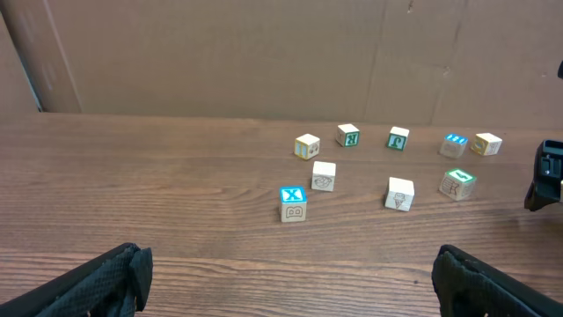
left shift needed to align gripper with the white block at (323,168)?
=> no
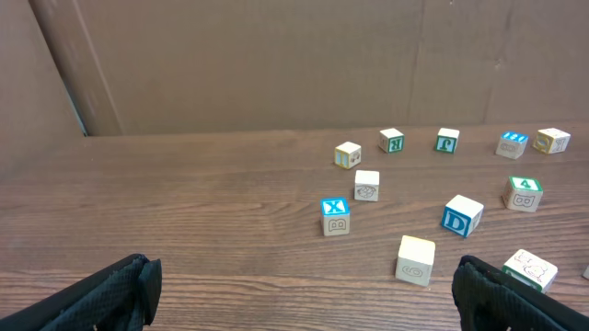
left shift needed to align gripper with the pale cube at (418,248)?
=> no
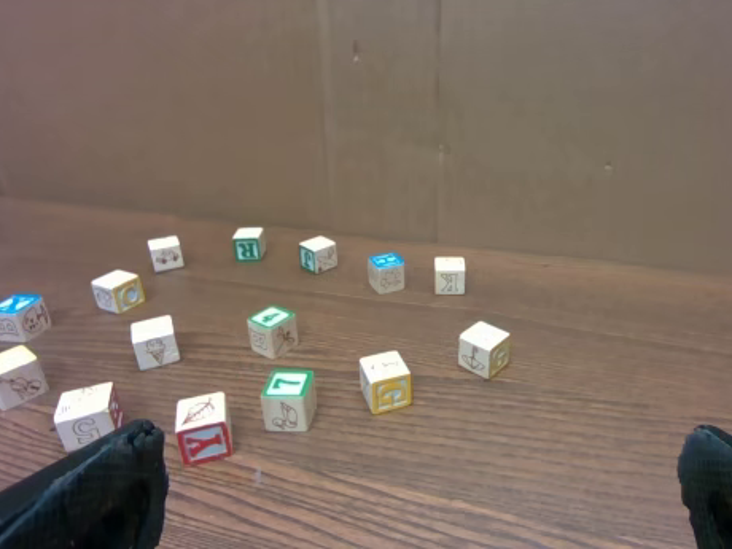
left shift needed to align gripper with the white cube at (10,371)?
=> yes
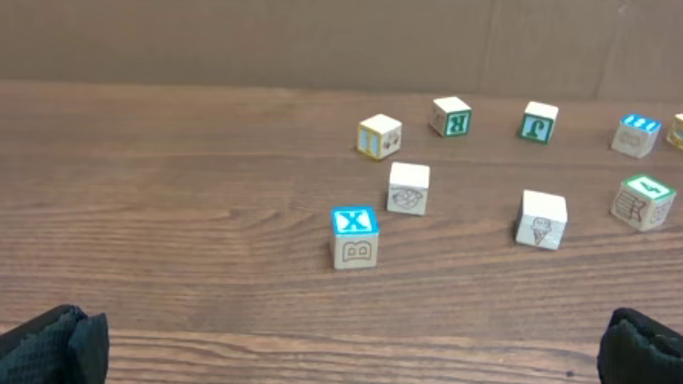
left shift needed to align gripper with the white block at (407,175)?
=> no
